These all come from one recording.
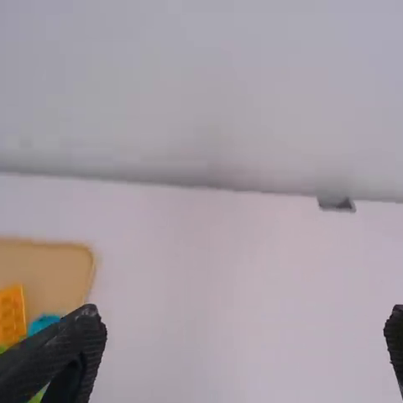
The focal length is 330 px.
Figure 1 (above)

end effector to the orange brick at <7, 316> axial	18 cm
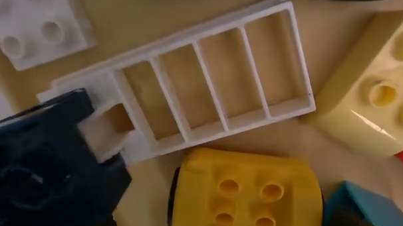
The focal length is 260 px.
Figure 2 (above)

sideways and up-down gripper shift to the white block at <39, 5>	left: 6 cm / up: 7 cm
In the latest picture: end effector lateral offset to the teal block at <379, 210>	right: 7 cm
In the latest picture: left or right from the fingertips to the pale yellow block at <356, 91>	right
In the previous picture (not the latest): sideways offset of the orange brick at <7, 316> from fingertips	left: 24 cm
